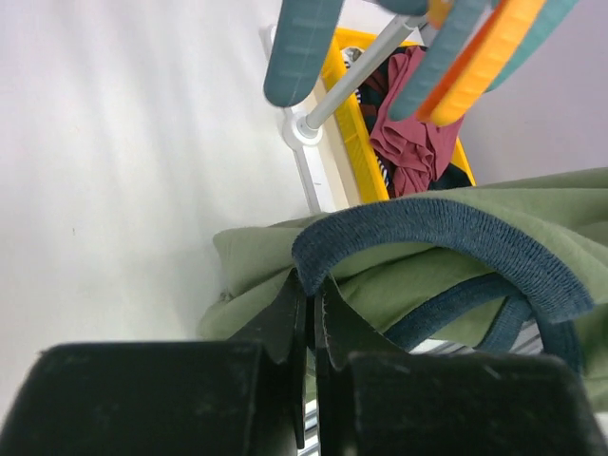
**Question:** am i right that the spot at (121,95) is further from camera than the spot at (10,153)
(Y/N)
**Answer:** Y

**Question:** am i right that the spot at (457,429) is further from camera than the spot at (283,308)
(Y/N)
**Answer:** N

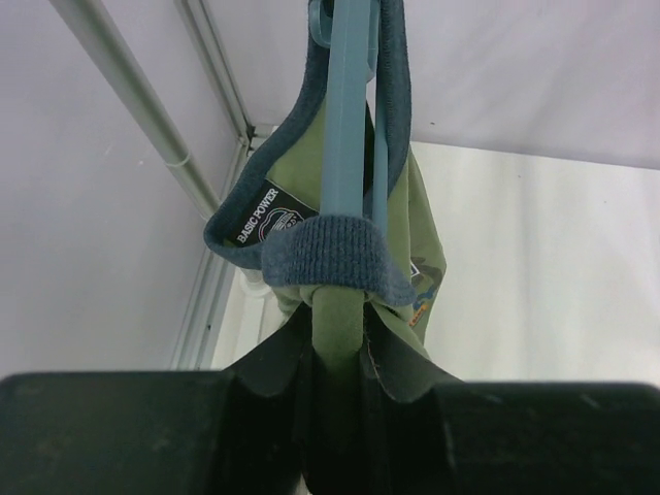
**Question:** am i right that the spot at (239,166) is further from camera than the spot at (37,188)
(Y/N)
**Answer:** Y

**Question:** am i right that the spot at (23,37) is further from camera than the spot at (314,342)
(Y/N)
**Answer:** Y

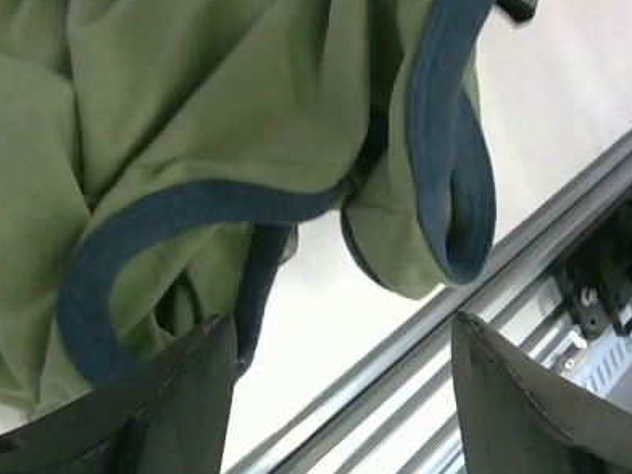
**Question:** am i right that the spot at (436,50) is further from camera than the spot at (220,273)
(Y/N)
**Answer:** N

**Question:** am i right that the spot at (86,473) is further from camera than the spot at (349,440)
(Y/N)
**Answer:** N

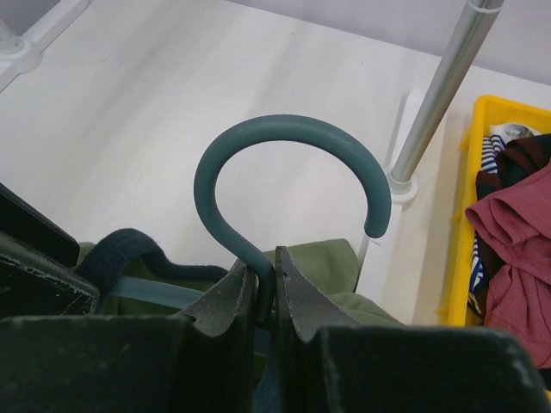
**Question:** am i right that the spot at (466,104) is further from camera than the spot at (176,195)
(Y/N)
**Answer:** Y

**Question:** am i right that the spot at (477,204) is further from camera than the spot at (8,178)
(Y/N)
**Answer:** N

